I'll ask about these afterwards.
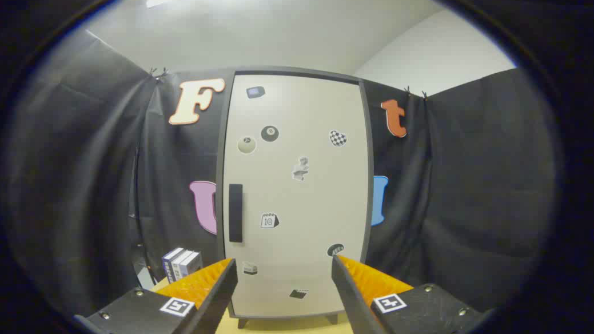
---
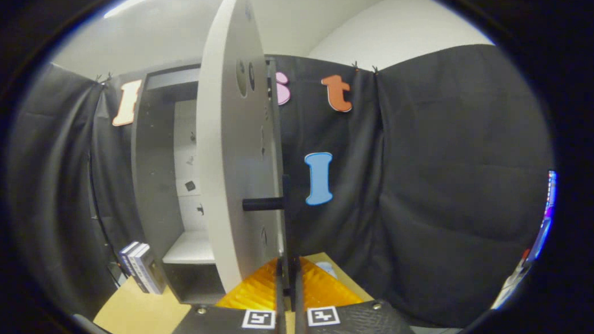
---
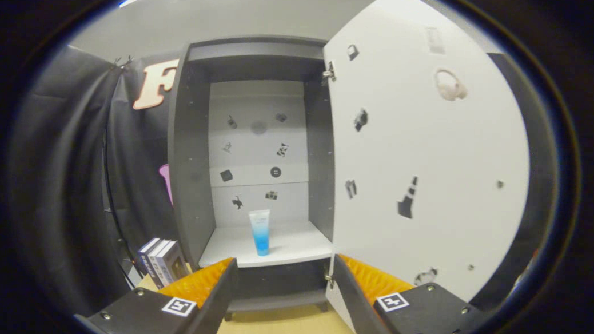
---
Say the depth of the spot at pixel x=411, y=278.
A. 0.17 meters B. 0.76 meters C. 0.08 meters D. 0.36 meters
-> A.
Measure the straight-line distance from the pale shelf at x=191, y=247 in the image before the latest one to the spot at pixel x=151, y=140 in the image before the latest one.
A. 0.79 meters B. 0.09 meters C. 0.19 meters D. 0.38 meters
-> D.
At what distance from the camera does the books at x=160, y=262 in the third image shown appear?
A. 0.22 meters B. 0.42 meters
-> B.
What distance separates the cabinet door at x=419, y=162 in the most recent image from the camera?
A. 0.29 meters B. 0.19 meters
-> B.
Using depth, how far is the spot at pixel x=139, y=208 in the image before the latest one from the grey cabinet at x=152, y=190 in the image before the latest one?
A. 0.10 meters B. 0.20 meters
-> A.
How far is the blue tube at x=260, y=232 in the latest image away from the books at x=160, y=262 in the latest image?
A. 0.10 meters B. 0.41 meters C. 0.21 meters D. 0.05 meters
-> B.
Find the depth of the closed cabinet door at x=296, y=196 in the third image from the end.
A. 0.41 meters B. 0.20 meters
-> A.
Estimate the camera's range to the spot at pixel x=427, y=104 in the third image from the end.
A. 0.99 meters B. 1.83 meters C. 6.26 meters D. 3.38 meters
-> A.
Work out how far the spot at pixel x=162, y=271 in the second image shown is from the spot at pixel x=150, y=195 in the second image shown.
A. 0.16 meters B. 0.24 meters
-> B.
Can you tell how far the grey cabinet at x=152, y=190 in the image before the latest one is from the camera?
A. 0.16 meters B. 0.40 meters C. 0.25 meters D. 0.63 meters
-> B.
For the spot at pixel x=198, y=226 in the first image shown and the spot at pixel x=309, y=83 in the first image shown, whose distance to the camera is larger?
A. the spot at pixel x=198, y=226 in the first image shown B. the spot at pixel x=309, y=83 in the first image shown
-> A.
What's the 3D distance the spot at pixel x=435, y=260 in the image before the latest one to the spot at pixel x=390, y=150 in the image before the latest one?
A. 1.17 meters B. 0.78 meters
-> B.
